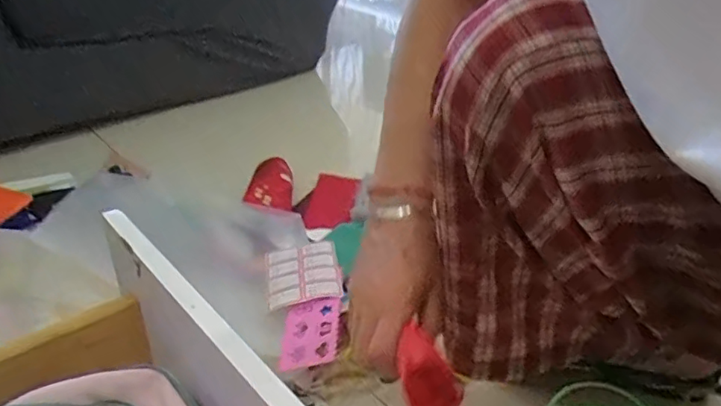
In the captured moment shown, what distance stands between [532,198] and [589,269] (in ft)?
0.23

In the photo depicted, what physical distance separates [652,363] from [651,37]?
0.41m

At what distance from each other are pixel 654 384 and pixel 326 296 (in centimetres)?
34.3

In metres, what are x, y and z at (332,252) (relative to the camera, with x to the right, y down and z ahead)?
(-0.035, 0.062, 0.712)

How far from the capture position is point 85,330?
339 millimetres

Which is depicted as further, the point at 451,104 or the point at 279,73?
the point at 279,73

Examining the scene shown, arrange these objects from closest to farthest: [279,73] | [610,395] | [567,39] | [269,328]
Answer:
1. [567,39]
2. [610,395]
3. [269,328]
4. [279,73]

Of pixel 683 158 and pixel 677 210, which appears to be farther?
pixel 677 210

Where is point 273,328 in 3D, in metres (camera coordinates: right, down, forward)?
(-0.092, 0.133, 0.608)

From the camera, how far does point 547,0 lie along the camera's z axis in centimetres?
30.8

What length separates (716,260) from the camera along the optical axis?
0.34 m

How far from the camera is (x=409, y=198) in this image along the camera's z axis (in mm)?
451

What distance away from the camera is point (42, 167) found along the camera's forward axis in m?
1.07

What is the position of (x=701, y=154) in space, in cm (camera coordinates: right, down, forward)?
(12.1, -1.7, 20.3)

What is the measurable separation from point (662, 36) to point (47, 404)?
1.068 feet

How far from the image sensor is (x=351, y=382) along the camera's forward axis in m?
0.60

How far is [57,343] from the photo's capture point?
0.33 meters

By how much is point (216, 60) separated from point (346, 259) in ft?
1.56

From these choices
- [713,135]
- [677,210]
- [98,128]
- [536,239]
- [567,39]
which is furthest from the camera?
[98,128]

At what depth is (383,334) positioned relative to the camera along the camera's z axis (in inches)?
16.32

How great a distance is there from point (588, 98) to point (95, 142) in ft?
3.28

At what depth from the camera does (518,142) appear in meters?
0.32

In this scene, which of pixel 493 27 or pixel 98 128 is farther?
pixel 98 128
